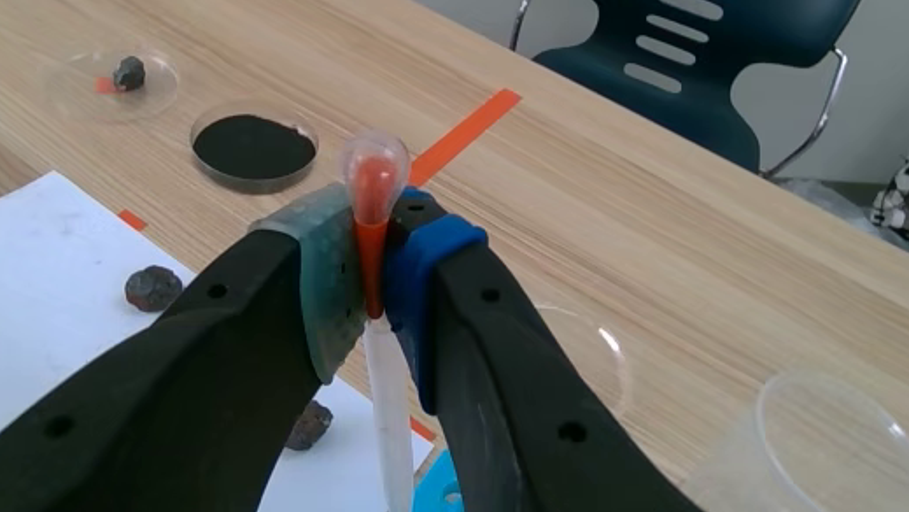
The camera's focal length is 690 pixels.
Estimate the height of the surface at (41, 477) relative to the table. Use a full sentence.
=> Relative to the table, the height of the surface at (41, 477) is 27.2 cm.
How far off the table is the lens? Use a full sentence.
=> The camera is 33.5 cm above the table.
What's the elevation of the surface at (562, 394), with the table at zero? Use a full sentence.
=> The surface at (562, 394) is 27.5 cm above the table.
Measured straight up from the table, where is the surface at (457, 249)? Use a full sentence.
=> Relative to the table, the height of the surface at (457, 249) is 26.2 cm.
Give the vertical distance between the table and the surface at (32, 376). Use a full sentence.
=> Relative to the table, the height of the surface at (32, 376) is 0.0 cm.
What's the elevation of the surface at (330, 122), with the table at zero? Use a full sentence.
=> Measured up from the table, the surface at (330, 122) is at 0.0 cm.
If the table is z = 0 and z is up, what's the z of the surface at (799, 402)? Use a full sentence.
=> Measured up from the table, the surface at (799, 402) is at 8.4 cm.
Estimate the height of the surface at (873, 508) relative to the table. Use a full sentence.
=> The surface at (873, 508) is 7.6 cm above the table.
